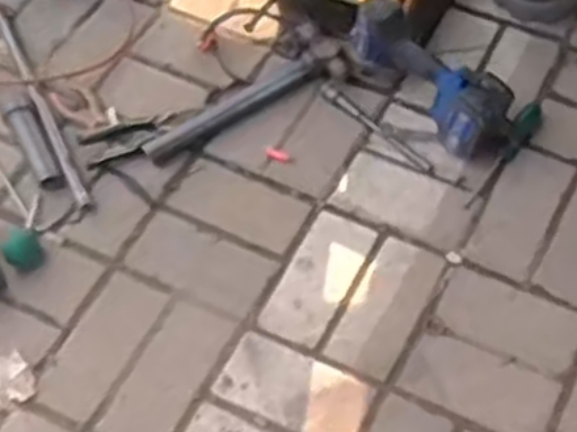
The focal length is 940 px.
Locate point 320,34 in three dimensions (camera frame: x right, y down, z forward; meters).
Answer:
(0.048, -0.263, 1.366)

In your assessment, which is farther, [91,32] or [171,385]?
[91,32]

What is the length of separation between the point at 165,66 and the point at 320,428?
1.910ft

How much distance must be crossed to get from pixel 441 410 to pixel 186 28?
0.685 m

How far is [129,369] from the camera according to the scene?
1186 millimetres

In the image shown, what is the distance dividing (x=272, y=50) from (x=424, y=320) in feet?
1.559

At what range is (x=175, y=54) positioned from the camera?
1397 mm

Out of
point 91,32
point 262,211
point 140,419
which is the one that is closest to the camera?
point 140,419

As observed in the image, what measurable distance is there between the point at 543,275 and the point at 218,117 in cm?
50.2

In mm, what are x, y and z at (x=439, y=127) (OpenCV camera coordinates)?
(203, -119, 1241)

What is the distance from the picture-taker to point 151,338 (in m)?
1.207

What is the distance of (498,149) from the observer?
4.068 ft

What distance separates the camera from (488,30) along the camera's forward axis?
1365mm

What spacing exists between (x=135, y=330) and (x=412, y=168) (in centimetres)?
41.4

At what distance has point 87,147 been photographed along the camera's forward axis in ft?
4.390

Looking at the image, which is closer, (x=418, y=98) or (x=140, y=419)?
(x=140, y=419)

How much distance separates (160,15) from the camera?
1.442 meters

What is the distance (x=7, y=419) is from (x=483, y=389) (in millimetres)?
564

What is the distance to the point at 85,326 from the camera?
1.224m

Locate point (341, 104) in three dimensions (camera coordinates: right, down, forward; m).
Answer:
(0.076, -0.158, 1.323)

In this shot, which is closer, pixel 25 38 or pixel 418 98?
pixel 418 98

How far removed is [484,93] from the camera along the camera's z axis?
118.7 centimetres

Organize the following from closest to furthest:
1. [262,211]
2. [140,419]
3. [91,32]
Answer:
1. [140,419]
2. [262,211]
3. [91,32]
